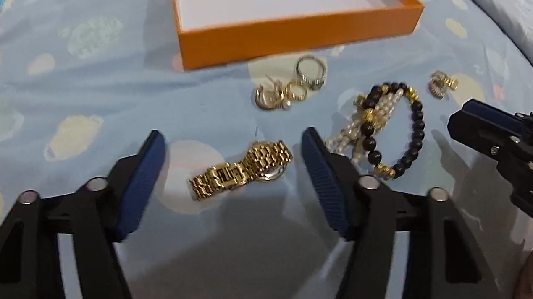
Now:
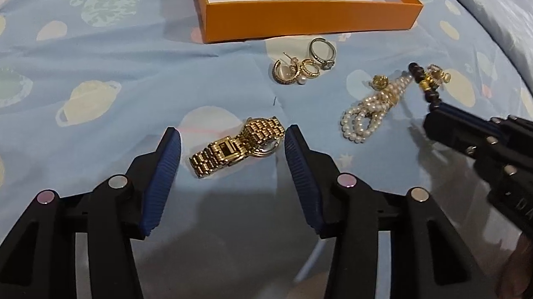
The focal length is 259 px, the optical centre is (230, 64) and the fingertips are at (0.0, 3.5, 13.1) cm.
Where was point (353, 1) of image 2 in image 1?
[346, 11]
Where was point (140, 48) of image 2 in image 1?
[121, 80]
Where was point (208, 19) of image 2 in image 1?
[183, 48]
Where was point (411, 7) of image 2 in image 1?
[411, 10]
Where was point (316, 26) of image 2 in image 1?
[306, 41]
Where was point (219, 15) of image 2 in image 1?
[196, 41]
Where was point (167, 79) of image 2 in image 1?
[147, 111]
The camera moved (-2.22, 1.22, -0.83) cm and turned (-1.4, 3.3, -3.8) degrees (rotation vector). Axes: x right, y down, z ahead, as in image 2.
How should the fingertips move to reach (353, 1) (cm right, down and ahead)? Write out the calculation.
Same point in image 1: (346, 11)
Lens distortion: too large to triangulate
Depth by eye ≈ 17.3 cm
Right of the camera ≈ 9.2 cm
Down from the camera ≈ -4.7 cm
From the fingertips = (right, down, depth) − fingertips = (9.2, -4.7, 17.3) − (0.0, 3.5, 13.1) = (9.2, -8.2, 4.2) cm
Is that point where the fingertips would close? no
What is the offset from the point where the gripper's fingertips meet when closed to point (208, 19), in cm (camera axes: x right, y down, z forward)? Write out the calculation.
Same point in image 1: (183, 48)
Lens distortion: small
Corrected for the turn = (183, 48) rotated by (1.4, -3.3, 3.8) degrees = (169, 38)
Disparity in x = 169 − 208 = -39 px
Pixels from centre = 169 − 230 = -61 px
Depth = (focal length × move right − pixels from centre × move ahead) / disparity = (259 × (-2.22) − (-61) × (-0.83)) / (-39) = (-574.98 − 50.63) / (-39) = -625.61 / (-39) = 16.0 cm
Right of the camera = (x − centre x) × depth / focal length = (208 − 230) × 16.0 / 259 = -1.4 cm
Down from the camera = (y − centre y) × depth / focal length = (19 − 64) × 16.0 / 259 = -2.8 cm
From the fingertips = (right, down, depth) − fingertips = (-1.4, -2.8, 16.0) − (0.0, 3.5, 13.1) = (-1.4, -6.3, 2.9) cm
Is that point where the fingertips would close? no
